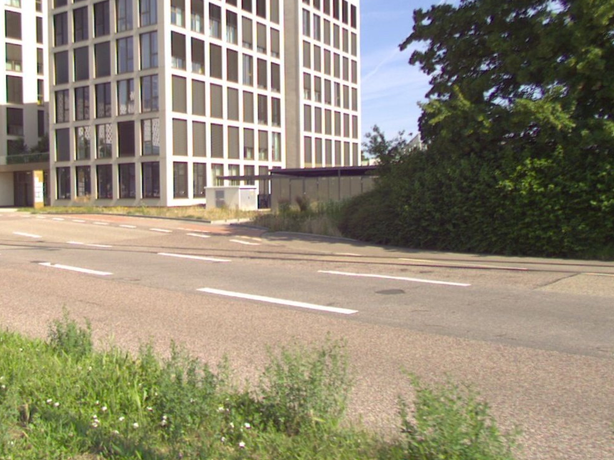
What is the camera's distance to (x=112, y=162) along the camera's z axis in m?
51.8

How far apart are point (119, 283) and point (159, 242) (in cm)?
999

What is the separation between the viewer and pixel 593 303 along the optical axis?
9.43 meters

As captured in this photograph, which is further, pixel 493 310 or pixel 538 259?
pixel 538 259

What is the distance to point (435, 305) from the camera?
889 centimetres

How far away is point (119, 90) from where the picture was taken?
51.7 meters

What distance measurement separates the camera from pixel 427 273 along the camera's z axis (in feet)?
42.9

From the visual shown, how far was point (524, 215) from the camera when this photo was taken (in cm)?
1728

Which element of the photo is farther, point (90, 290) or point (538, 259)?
point (538, 259)

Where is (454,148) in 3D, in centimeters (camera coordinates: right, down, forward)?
(410, -229, 1890)

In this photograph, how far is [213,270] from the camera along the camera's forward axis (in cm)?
1276

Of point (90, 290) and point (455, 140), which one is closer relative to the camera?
point (90, 290)

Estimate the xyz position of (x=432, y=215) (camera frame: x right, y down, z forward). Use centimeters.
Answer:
(351, -44, 1909)

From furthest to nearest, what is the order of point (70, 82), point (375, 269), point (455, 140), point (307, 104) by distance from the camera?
point (307, 104) → point (70, 82) → point (455, 140) → point (375, 269)

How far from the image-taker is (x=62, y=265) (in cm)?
1349

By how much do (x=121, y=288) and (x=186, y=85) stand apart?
1736 inches

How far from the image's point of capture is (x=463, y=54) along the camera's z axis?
20576 mm

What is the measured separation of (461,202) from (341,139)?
205ft

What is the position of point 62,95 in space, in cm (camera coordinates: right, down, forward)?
(-2251, -1209, 5460)

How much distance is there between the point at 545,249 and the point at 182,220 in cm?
1826

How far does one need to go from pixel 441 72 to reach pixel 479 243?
8418 millimetres

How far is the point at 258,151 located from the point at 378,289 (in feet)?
176

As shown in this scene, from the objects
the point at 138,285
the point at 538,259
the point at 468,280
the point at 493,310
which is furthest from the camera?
the point at 538,259
